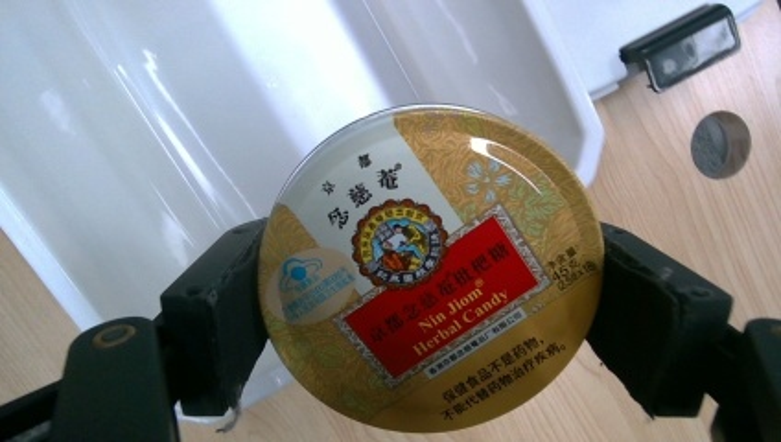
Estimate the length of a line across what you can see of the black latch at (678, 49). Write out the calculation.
Real size ≈ 6.5 cm
Opposite edges: (642, 69), (735, 20)
Size in pixels = √((735 − 642)² + (69 − 20)²) = 105 px
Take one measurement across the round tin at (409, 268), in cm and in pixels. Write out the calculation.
Real size ≈ 6.3 cm
Opposite edges: (260, 268), (601, 268)
Size in pixels = 601 − 260 = 341 px
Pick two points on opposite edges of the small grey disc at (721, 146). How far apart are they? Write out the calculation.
Real size ≈ 4.8 cm
Opposite edges: (721, 111), (721, 177)
Size in pixels = 177 − 111 = 66 px
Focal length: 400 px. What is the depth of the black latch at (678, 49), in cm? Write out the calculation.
Distance = focal length × real size ÷ size in pixels = 400 × 6.5 ÷ 105 = 24.8 cm
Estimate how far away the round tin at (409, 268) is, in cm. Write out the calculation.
Distance = focal length × real size ÷ size in pixels = 400 × 6.3 ÷ 341 = 7.4 cm
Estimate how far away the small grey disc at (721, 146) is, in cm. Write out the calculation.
Distance = focal length × real size ÷ size in pixels = 400 × 4.8 ÷ 66 = 29.1 cm
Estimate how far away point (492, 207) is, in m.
0.07
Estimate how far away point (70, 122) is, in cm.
22.6
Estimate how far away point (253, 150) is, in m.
0.24
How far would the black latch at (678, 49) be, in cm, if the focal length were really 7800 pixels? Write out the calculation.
Distance = focal length × real size ÷ size in pixels = 7800 × 6.5 ÷ 105 = 482.9 cm
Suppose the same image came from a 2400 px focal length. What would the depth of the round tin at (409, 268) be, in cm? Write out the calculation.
Distance = focal length × real size ÷ size in pixels = 2400 × 6.3 ÷ 341 = 44.3 cm
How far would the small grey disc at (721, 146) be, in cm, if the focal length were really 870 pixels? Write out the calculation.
Distance = focal length × real size ÷ size in pixels = 870 × 4.8 ÷ 66 = 63.3 cm
